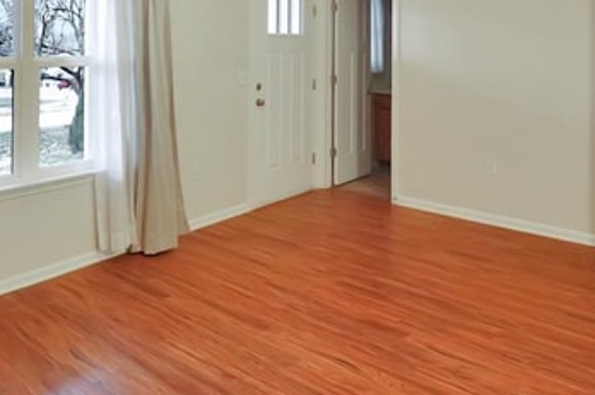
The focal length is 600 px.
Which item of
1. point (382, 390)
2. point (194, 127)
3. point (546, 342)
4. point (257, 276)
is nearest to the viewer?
point (382, 390)

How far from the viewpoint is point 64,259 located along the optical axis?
11.9 feet

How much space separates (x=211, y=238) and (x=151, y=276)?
83cm

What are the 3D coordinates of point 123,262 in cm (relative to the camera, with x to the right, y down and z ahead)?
(-113, 42, 384)

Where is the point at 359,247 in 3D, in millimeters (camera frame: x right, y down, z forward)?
(420, 335, 4316)

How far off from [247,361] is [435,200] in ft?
9.91

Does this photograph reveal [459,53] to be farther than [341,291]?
Yes

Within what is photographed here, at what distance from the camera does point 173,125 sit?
4.02 m

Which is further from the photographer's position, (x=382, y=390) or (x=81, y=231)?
(x=81, y=231)

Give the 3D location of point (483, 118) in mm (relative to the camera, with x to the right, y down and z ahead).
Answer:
(1451, -636, 4931)

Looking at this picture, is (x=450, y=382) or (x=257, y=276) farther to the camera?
(x=257, y=276)

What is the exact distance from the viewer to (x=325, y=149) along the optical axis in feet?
19.6

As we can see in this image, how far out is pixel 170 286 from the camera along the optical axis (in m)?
3.49

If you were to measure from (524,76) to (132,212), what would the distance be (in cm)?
306

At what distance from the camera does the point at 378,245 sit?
4367 mm

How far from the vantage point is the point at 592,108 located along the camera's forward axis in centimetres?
442

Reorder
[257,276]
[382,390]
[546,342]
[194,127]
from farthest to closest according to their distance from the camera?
1. [194,127]
2. [257,276]
3. [546,342]
4. [382,390]

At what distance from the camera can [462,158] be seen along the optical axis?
16.7ft

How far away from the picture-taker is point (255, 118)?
16.7 feet

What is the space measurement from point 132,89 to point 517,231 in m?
3.07

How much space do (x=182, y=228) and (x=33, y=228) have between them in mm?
1112

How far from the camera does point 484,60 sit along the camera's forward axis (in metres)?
4.83

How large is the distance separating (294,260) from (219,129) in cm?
131
